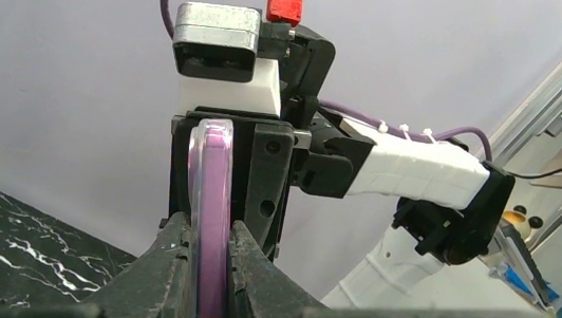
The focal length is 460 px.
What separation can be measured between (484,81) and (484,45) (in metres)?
0.064

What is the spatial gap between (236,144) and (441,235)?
14.25 inches

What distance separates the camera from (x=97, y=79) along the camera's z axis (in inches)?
26.54

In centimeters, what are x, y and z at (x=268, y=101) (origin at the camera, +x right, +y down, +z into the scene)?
(-0.8, -3.2, 25.9)

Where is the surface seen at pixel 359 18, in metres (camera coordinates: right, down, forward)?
(0.120, -0.220, 0.745)

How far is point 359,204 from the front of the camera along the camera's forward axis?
2.994ft

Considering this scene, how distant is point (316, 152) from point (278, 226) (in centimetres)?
10.2

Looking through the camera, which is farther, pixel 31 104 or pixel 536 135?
pixel 536 135

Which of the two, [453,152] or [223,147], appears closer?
[223,147]

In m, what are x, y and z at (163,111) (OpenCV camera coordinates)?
(-0.191, -0.077, 0.721)

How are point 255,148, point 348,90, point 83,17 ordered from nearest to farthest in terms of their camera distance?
point 255,148 → point 83,17 → point 348,90

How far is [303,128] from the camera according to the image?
361mm

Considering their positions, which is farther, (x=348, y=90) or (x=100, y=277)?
(x=348, y=90)

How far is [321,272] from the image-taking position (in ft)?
3.142

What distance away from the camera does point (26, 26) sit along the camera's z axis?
618 millimetres

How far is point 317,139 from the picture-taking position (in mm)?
369

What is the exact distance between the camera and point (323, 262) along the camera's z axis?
3.110 ft

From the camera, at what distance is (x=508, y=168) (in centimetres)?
91.4

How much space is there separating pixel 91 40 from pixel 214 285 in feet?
2.078

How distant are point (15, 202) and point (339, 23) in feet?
1.904

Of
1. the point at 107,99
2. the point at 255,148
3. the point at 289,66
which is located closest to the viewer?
the point at 255,148

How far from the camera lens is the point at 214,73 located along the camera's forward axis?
246mm

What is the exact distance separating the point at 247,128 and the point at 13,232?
51.7 cm
